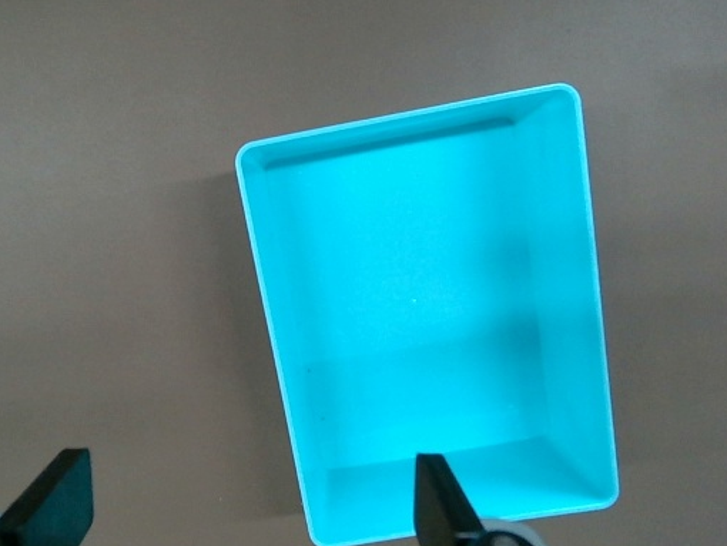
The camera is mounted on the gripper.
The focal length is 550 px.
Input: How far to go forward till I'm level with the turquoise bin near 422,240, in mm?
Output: 336
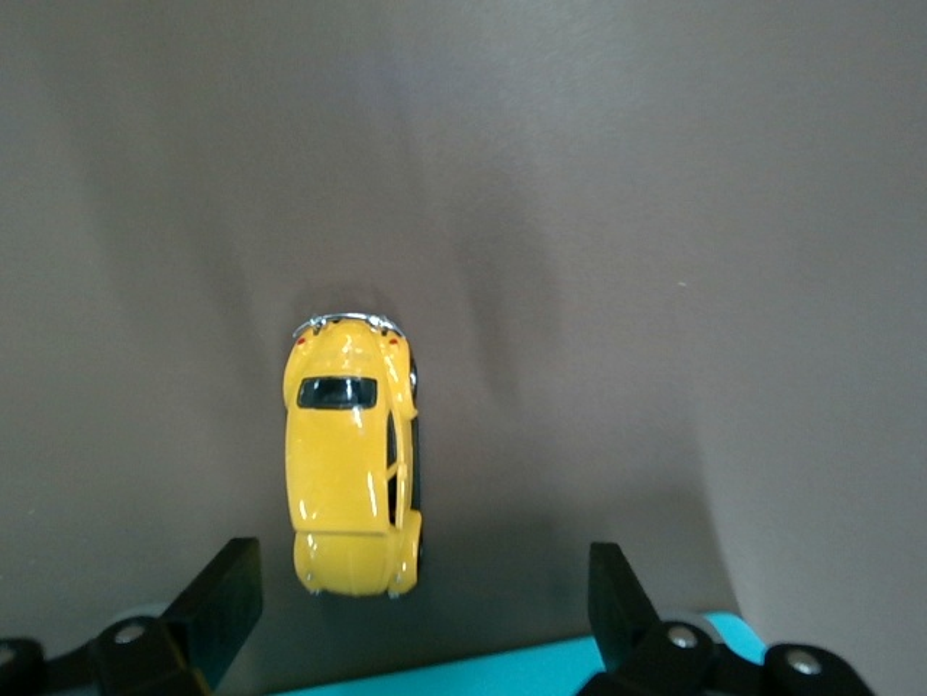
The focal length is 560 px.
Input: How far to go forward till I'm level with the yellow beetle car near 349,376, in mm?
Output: 30
